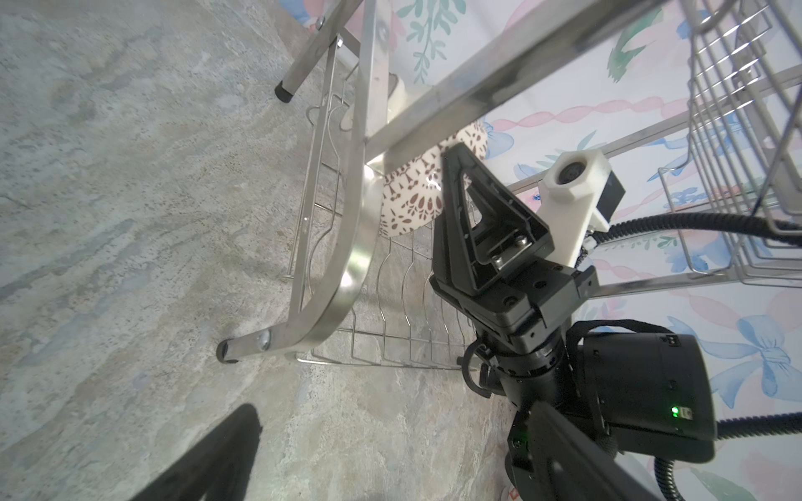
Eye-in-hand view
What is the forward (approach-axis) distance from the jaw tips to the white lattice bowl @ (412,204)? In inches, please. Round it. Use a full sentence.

To be level with the white lattice bowl @ (412,204), the gripper must still advance 4 inches.

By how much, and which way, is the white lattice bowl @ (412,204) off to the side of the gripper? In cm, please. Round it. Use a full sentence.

Laterally, the white lattice bowl @ (412,204) lies away from the gripper tips by 1 centimetre to the right.

